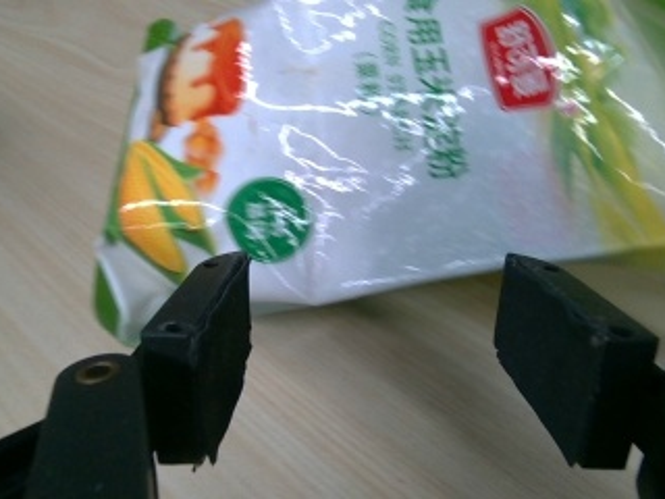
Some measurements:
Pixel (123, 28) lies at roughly 254mm from the camera.
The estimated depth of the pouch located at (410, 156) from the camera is 133mm.
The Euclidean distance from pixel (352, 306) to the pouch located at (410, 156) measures 56mm.
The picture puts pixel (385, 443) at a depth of 137mm.
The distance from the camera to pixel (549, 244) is 123mm.
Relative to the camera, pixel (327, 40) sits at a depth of 147mm.
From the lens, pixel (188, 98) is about 145mm away.
